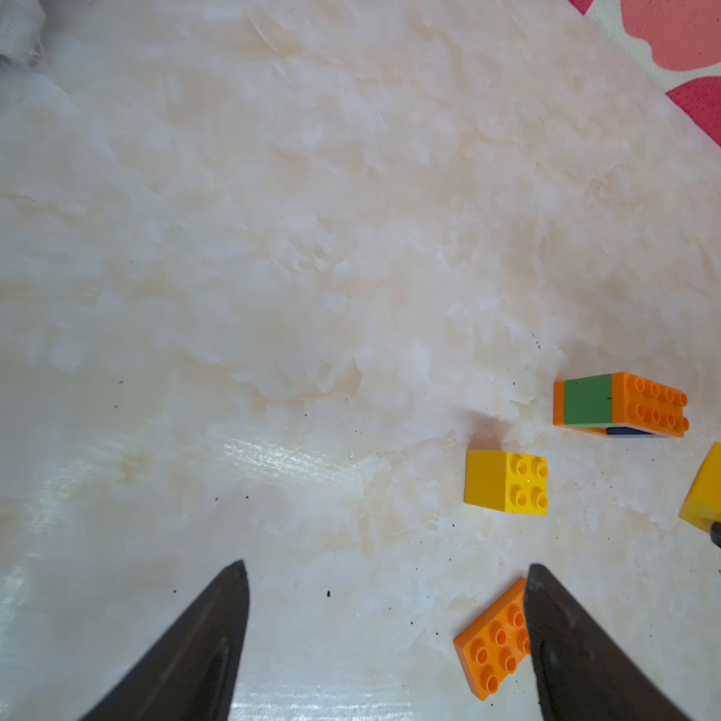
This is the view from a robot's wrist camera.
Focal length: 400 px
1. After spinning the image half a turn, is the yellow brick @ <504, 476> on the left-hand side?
yes
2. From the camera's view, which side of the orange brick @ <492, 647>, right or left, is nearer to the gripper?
left
